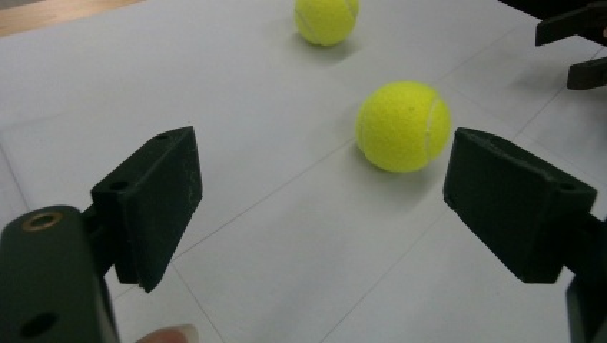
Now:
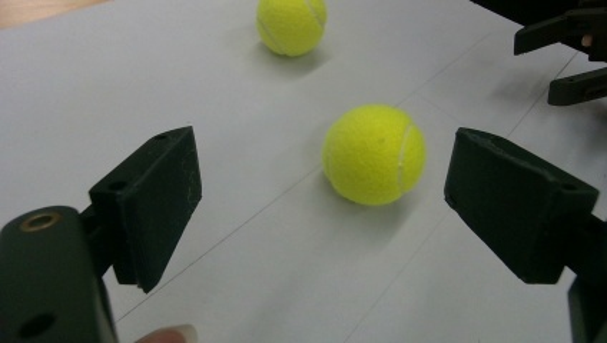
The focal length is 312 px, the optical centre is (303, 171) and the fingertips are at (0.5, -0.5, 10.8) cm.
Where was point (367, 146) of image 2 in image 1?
[399, 113]
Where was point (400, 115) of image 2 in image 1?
[428, 89]
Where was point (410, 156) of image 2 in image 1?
[436, 124]
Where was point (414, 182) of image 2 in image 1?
[440, 149]
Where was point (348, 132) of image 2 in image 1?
[381, 102]
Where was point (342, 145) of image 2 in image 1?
[375, 113]
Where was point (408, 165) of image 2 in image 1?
[435, 132]
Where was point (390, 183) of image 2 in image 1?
[418, 148]
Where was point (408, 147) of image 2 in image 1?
[435, 117]
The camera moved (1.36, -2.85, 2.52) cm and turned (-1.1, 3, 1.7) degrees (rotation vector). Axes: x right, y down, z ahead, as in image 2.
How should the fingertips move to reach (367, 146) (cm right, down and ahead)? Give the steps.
Match in image 1: (399, 113)
Lens distortion: small
Corrected for the turn = (399, 113) rotated by (1.1, -3, -1.7) degrees = (380, 105)
Shift in y = 105 - 146 = -41 px
Pixels from centre = 105 - 171 = -66 px
Depth = (focal length * move down - pixels from centre * move ahead) / shift = (312 * (-2.85) - (-66) * 2.52) / (-41) = (-889.2 - (-166.32)) / (-41) = -722.88 / (-41) = 17.6 cm
Right of the camera = (x - centre x) * depth / focal length = (367 - 303) * 17.6 / 312 = 3.6 cm
Down from the camera = (y - centre y) * depth / focal length = (146 - 171) * 17.6 / 312 = -1.4 cm
Offset = (right, down, depth) - fingertips = (3.6, -1.4, 17.6) - (0.5, -0.5, 10.8) = (3.1, -0.9, 6.8) cm
If I closed now, would that point be between the fingertips? no
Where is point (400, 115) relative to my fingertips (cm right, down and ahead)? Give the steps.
Match in image 1: (428, 89)
Lens distortion: small
Corrected for the turn = (428, 89) rotated by (1.1, -3, -1.7) degrees = (408, 81)
Shift in y = 81 - 115 = -34 px
Pixels from centre = 81 - 171 = -90 px
Depth = (focal length * move down - pixels from centre * move ahead) / shift = (312 * (-2.85) - (-90) * 2.52) / (-34) = (-889.2 - (-226.8)) / (-34) = -662.4 / (-34) = 19.5 cm
Right of the camera = (x - centre x) * depth / focal length = (400 - 303) * 19.5 / 312 = 6.1 cm
Down from the camera = (y - centre y) * depth / focal length = (115 - 171) * 19.5 / 312 = -3.5 cm
Offset = (right, down, depth) - fingertips = (6.1, -3.5, 19.5) - (0.5, -0.5, 10.8) = (5.6, -3.0, 8.7) cm
If I closed now, would that point be between the fingertips? no
